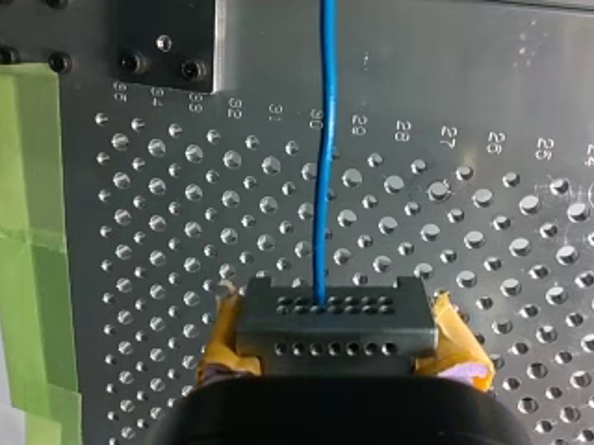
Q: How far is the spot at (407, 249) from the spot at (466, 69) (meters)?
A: Looks like 0.086 meters.
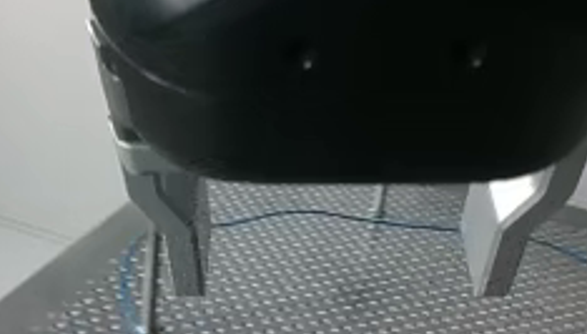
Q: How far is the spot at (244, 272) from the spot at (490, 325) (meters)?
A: Looks like 0.240 meters.
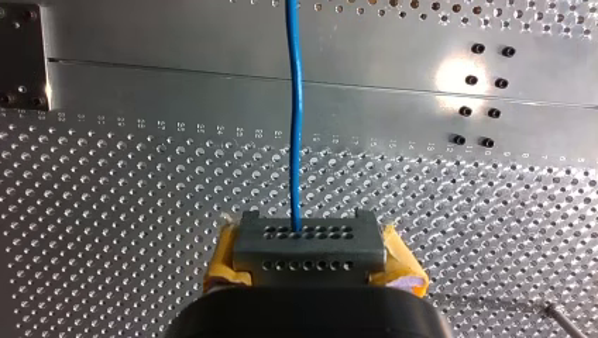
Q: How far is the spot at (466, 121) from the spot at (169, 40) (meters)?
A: Looks like 0.305 meters.
